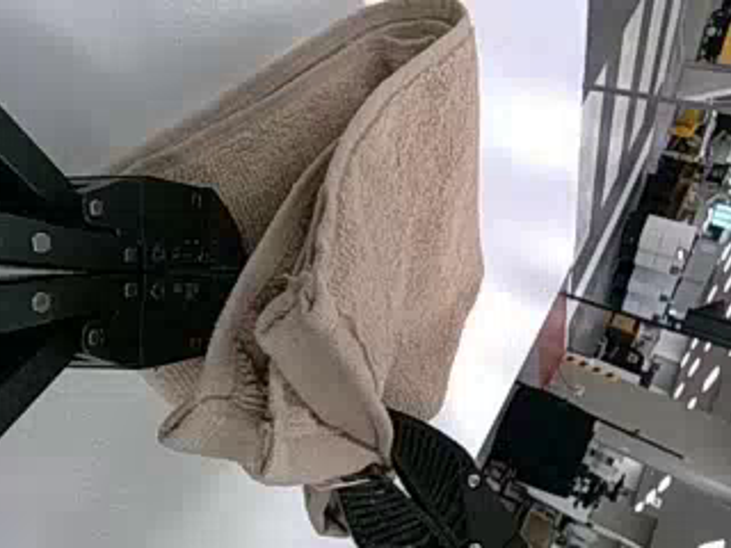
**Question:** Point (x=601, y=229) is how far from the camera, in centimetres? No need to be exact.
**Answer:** 577

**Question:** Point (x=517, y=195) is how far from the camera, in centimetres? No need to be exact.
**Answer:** 49

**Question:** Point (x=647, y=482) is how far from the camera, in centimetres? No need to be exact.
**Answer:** 555

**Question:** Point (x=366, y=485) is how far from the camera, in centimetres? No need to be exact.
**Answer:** 20

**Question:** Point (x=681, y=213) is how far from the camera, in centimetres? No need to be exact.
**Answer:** 767

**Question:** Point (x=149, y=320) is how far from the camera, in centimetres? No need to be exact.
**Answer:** 14

